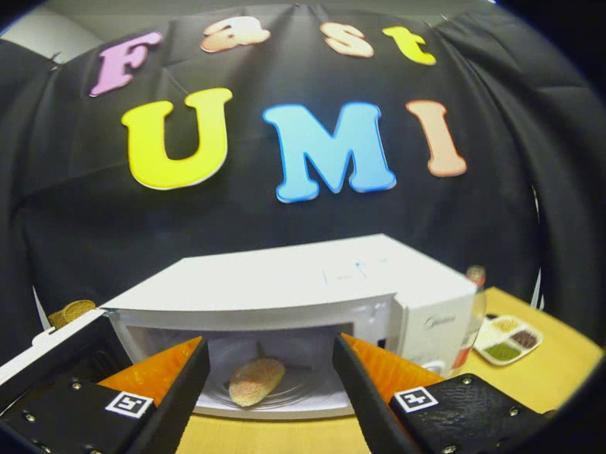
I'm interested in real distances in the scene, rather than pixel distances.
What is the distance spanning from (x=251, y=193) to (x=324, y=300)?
0.45 metres

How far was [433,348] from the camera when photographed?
0.19 m

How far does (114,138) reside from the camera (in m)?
0.52

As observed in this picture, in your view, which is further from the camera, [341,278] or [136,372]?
[341,278]

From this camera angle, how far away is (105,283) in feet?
1.73

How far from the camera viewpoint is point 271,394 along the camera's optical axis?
28.2 cm

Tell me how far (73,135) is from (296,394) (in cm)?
96.1

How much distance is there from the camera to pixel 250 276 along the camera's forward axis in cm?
31.3

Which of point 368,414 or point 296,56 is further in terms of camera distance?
point 296,56

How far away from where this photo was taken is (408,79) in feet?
2.12

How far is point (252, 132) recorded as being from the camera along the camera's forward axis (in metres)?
0.59

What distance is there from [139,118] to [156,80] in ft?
0.52

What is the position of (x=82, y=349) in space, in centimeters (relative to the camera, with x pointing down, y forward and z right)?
(13.3, 13.8, -20.5)

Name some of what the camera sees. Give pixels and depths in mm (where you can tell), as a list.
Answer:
- bottle (479, 305)
- microwave oven (313, 287): 256 mm
- breaded food (256, 381): 302 mm
- glass plate (305, 395)
- divided dish (507, 338)

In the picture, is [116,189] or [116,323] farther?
[116,189]

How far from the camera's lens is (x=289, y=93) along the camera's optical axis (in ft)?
1.97

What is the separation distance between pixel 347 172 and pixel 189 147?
0.42 meters

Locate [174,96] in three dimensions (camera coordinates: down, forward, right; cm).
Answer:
(-43.0, 54.4, -34.5)
